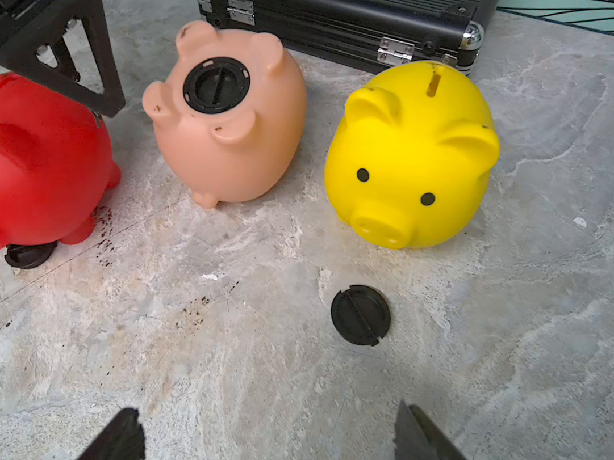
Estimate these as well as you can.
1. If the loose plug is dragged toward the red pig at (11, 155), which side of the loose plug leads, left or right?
left
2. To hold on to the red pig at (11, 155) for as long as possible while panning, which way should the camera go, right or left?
left
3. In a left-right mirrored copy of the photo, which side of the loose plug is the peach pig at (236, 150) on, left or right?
right
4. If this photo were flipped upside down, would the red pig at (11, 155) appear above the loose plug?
no
